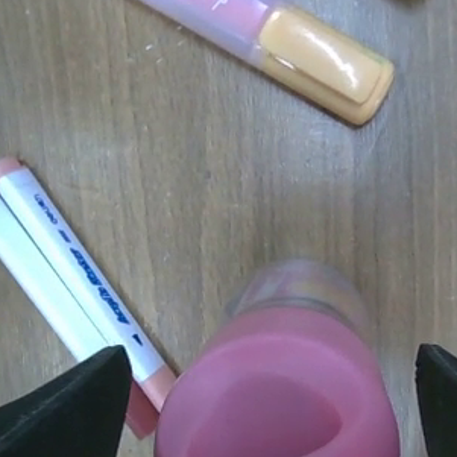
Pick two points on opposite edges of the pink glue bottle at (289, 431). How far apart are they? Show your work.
Real size ≈ 3.9 cm
Endpoints: (157, 431), (397, 431)
Size in pixels = 397 - 157 = 240 px
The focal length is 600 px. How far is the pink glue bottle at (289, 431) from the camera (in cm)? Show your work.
Depth = focal length * real size / size in pixels = 600 * 3.9 / 240 = 9.8 cm
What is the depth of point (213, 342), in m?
0.107
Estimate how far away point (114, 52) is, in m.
0.210
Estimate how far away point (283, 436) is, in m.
0.092
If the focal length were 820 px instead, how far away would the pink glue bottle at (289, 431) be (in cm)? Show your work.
Depth = focal length * real size / size in pixels = 820 * 3.9 / 240 = 13.3 cm
